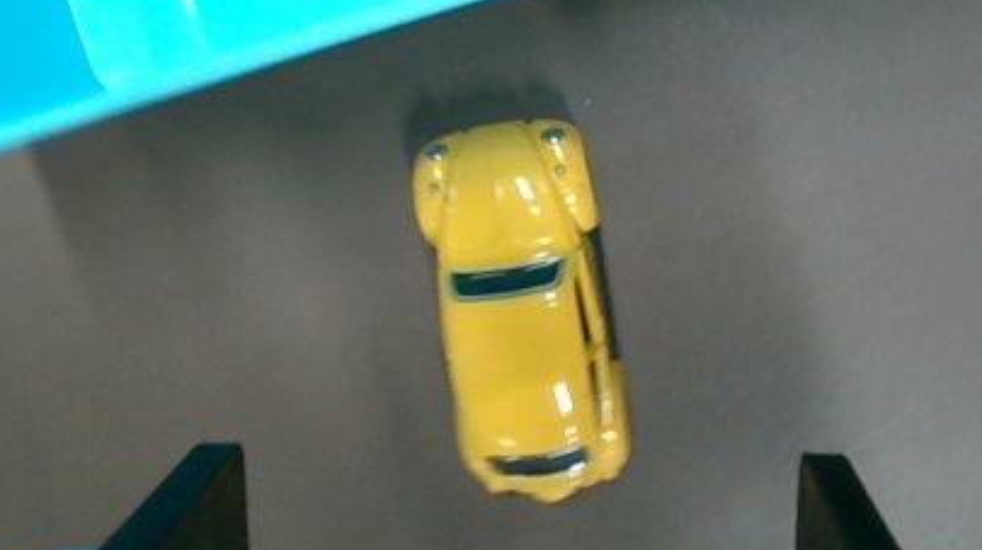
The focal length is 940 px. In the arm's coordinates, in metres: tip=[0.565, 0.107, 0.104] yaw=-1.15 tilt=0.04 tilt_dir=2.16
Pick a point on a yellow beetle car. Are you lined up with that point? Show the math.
Yellow beetle car: pixel (503, 190)
Spot straight below the gripper: (555, 363)
Offset right in the picture ≈ -0.013 m
Offset up in the picture ≈ 0.044 m
Picture right, in the arm's axes = (cos(yaw), sin(yaw)) = (cos(-1.15), sin(-1.15)) = (0.408, -0.913)
Picture up, in the arm's axes = (-sin(yaw), cos(yaw)) = (0.913, 0.408)
Move = offset right * picture right + offset up * picture up = -0.013 * (0.408, -0.913) + 0.044 * (0.913, 0.408) = (0.035, 0.030) m
New position = tip + move = (0.565, 0.107) + (0.035, 0.030) = (0.600, 0.137) m
Length of the move = sqrt(0.035^2 + 0.030^2) = 0.046 m
Lined up (within 0.02 m)? 0.046 >= 0.02, so no
